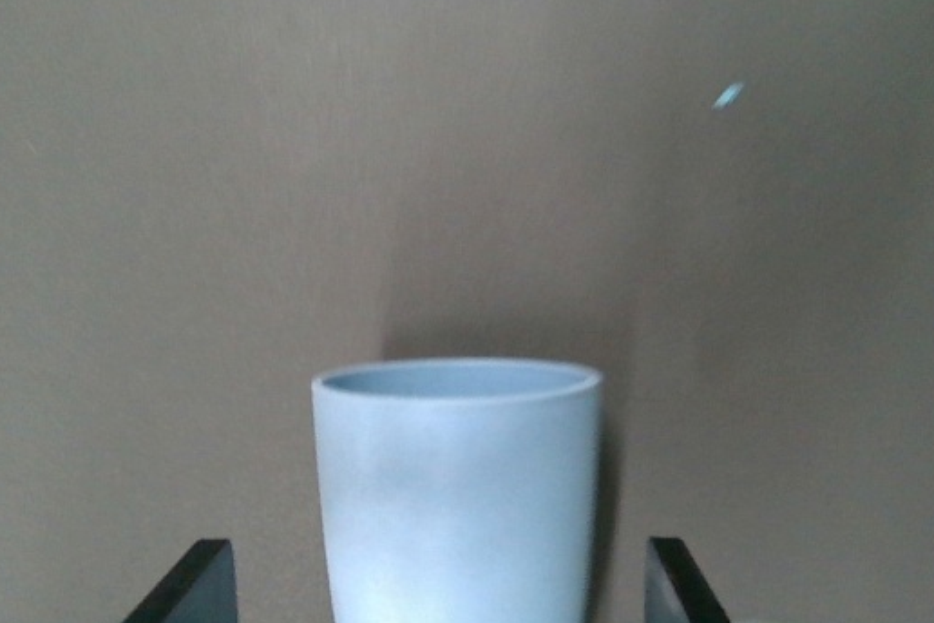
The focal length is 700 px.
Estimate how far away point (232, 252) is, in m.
0.240
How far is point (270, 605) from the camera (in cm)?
23.1
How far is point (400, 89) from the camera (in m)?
0.243
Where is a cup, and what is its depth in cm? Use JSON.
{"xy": [458, 462], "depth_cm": 18.1}
